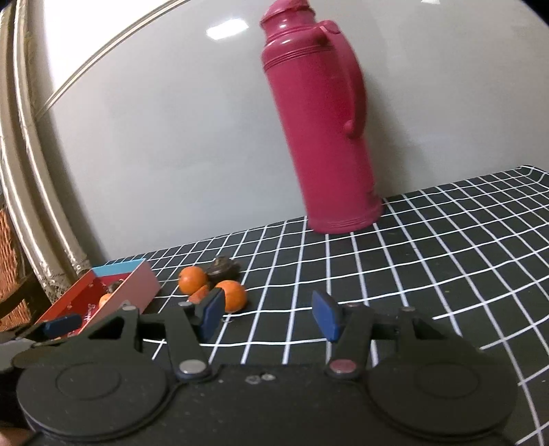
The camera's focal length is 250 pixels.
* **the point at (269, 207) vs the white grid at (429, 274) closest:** The white grid at (429, 274)
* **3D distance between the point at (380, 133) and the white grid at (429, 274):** 0.294 metres
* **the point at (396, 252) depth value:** 0.289 metres
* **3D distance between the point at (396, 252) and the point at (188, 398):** 0.301 metres
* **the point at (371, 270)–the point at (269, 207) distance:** 0.281 metres
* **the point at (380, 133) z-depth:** 0.414 metres
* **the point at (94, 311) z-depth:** 0.366 metres
